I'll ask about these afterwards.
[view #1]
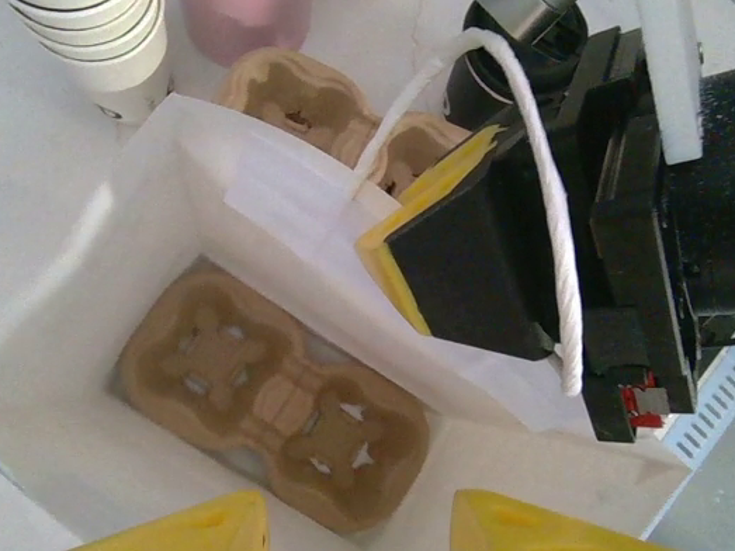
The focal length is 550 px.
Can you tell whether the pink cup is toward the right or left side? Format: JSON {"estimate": "left"}
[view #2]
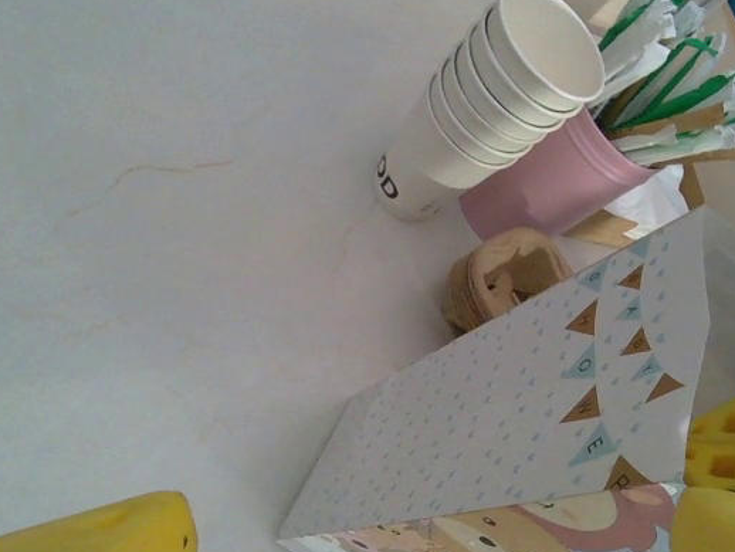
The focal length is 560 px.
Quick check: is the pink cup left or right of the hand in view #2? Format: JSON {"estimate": "right"}
